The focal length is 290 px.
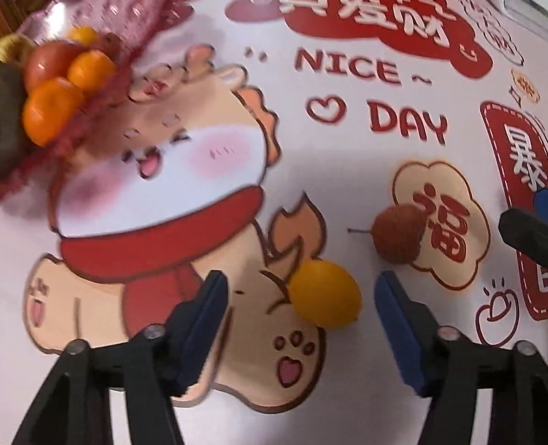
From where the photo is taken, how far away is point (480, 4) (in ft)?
0.990

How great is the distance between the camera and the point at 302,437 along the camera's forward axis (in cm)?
12.3

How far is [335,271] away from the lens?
0.426 ft

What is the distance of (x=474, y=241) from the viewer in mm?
159

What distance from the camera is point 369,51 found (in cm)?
22.0

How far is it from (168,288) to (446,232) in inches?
6.86

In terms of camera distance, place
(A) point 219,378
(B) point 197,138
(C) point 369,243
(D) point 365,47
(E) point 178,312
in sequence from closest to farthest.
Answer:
(E) point 178,312
(A) point 219,378
(C) point 369,243
(B) point 197,138
(D) point 365,47

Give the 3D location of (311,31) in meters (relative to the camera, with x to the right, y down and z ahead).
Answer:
(0.033, -0.183, 0.229)

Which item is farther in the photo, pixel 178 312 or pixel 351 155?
pixel 351 155

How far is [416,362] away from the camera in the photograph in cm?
6.7

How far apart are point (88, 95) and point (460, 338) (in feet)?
0.826

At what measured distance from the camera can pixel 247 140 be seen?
0.603 ft

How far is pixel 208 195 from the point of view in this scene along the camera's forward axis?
0.559 feet

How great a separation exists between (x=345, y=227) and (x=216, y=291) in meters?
0.091

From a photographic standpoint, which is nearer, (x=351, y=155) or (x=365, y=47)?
(x=351, y=155)

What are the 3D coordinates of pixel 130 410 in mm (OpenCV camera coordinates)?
(-33, 43, 48)

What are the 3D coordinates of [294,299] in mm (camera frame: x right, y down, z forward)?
(9, 36, 132)

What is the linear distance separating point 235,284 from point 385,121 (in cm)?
15.4

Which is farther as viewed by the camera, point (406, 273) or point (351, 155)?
point (351, 155)

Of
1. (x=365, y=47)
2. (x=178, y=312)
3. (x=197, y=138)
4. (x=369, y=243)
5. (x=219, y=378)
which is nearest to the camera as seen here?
(x=178, y=312)

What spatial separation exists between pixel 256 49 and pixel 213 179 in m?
0.135

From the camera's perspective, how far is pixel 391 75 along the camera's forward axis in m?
0.209

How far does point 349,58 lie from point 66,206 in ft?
0.849
